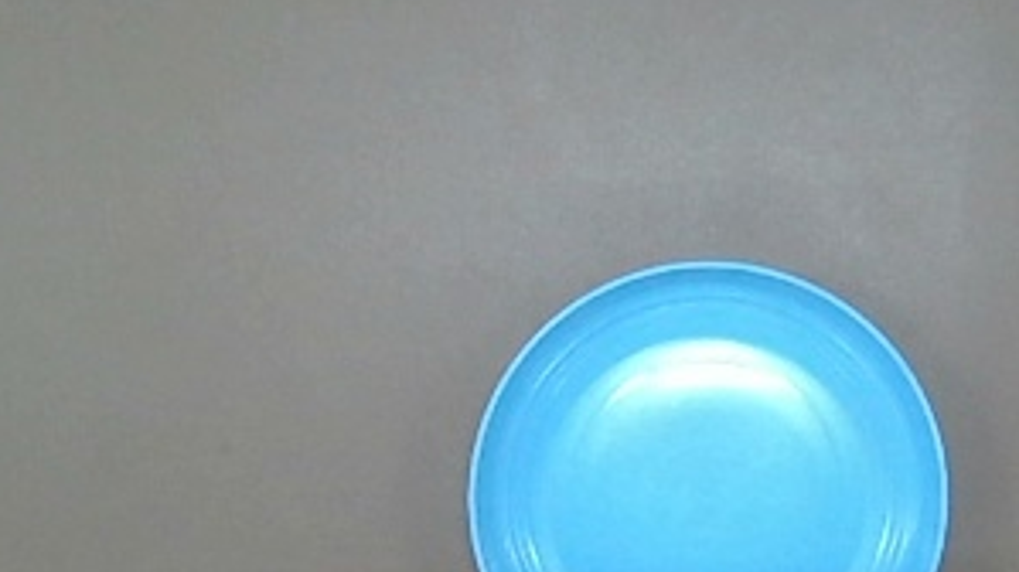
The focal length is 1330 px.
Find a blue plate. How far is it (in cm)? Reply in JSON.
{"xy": [707, 471], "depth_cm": 56.4}
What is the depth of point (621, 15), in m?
0.550
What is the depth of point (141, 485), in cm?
57.0
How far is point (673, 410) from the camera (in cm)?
56.1
